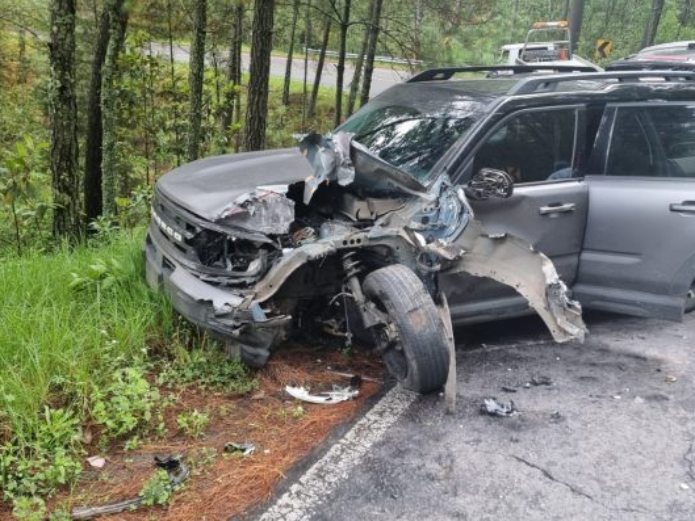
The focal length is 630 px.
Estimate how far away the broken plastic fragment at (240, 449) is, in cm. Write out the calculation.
Opposite edges: (223, 447), (256, 449)
Real size ≈ 17.1 cm
Size in the image = √((256 - 223)² + (449 - 447)²) = 33 px
Distance = focal length × real size / size in the image = 630 × 17.1 / 33 = 326.5 cm
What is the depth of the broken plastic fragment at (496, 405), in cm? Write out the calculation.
Opposite edges: (480, 405), (517, 411)
Real size ≈ 22.0 cm
Size in the image = √((517 - 480)² + (411 - 405)²) = 37 px
Distance = focal length × real size / size in the image = 630 × 22.0 / 37 = 374.6 cm
